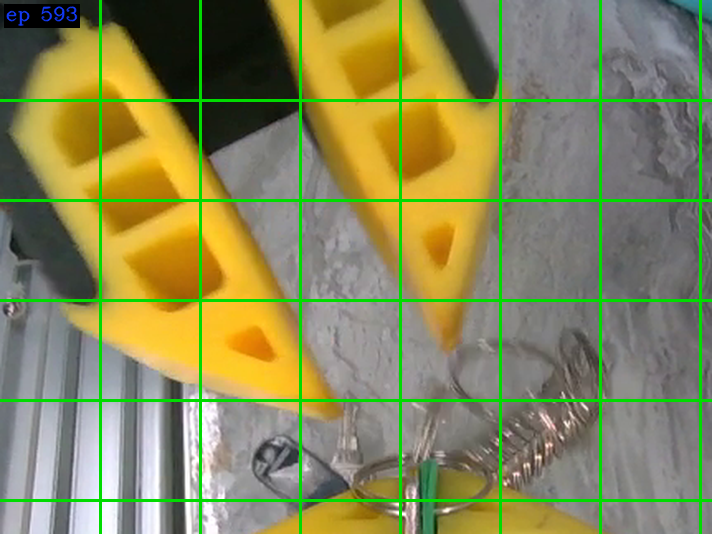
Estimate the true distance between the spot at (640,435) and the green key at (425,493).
approx. 22.5 centimeters
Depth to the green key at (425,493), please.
approx. 8.2 centimeters
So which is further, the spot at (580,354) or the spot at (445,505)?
the spot at (580,354)
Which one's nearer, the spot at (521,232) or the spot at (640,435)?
the spot at (640,435)
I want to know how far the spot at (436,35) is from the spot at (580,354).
approx. 23.1 centimeters
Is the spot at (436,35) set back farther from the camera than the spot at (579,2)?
no
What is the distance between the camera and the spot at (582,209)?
approx. 33.4 centimeters
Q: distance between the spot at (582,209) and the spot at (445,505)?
approx. 28.3 centimeters
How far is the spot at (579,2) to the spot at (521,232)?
approx. 19.0 centimeters
